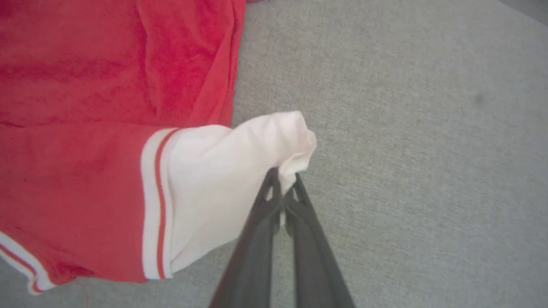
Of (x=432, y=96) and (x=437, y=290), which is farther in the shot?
(x=432, y=96)

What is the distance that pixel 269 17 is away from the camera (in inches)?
6.99

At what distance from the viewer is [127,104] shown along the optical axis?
150mm

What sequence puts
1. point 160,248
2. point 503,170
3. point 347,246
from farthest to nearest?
1. point 503,170
2. point 347,246
3. point 160,248

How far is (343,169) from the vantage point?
16.2 cm

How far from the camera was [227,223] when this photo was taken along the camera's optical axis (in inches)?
4.98

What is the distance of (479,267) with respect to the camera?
16.7 cm

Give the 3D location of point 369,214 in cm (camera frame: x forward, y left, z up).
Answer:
(16.0, -7.2, -4.7)

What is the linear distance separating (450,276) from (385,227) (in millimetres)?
70

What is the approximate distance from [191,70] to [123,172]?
87mm

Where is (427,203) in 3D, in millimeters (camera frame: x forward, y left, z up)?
(167, -123, -41)

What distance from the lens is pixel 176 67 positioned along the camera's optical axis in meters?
0.160

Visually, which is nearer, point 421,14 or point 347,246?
point 347,246

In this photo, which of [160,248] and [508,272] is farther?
[508,272]

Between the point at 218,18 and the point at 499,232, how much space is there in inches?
11.70

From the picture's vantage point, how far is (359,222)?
158mm

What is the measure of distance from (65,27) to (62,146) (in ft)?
0.317

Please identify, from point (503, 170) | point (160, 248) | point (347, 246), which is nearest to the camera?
point (160, 248)

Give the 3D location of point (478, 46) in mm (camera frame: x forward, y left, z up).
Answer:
(201, -203, 106)

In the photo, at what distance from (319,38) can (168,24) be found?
4.81 inches

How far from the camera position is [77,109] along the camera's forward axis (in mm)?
144

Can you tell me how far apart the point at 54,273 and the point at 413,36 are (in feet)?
1.098

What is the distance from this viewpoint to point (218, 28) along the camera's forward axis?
0.546 ft
